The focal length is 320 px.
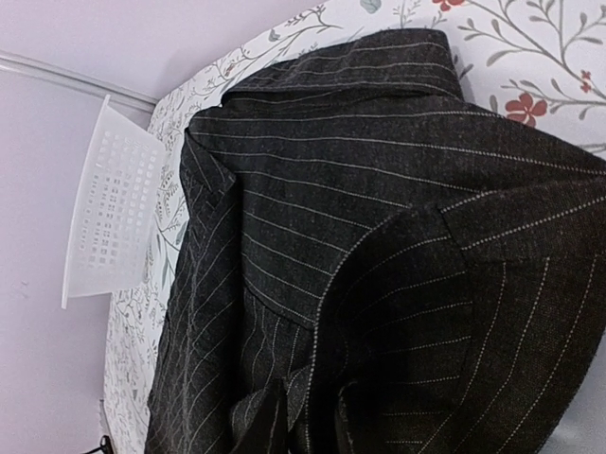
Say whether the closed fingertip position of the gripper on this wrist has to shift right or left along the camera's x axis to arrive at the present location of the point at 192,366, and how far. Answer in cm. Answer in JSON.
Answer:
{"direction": "left", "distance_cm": 6.5}

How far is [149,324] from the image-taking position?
0.343m

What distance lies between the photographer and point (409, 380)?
0.093 meters

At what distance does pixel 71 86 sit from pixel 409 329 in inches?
28.65

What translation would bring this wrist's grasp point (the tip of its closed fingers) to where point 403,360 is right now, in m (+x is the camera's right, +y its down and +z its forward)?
(0.031, -0.008, 0.002)

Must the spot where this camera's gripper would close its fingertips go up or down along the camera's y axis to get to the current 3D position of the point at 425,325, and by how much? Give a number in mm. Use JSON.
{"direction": "up", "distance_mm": 21}

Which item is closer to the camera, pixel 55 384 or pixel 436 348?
pixel 436 348

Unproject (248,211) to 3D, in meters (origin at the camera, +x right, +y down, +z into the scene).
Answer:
(-0.031, -0.008, 0.178)

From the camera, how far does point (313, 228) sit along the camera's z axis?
0.456ft

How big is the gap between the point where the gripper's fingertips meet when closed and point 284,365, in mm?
49

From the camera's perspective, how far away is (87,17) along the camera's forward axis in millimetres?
281

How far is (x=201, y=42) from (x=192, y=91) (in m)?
0.075

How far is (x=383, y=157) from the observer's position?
11.6 centimetres

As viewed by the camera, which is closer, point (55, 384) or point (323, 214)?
point (323, 214)

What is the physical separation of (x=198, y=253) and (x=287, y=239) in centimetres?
7.5

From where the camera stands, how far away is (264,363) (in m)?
0.151

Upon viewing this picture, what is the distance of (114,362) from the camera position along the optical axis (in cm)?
50.0

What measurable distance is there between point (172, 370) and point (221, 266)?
0.404 feet

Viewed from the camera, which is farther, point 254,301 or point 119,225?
point 119,225

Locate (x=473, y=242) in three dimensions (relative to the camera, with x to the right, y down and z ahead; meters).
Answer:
(0.047, 0.005, 0.081)

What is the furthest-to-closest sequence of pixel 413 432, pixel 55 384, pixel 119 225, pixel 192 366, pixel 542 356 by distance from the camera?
1. pixel 55 384
2. pixel 119 225
3. pixel 192 366
4. pixel 413 432
5. pixel 542 356

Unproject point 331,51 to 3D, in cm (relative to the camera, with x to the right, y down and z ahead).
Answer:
(1.4, -8.9, 14.8)

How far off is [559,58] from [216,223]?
7.33 inches

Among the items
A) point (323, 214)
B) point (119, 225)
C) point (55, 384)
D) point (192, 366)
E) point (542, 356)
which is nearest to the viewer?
point (542, 356)

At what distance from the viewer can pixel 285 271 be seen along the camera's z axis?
0.147 m

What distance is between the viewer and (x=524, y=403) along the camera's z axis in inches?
2.52

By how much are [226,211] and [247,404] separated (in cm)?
10.8
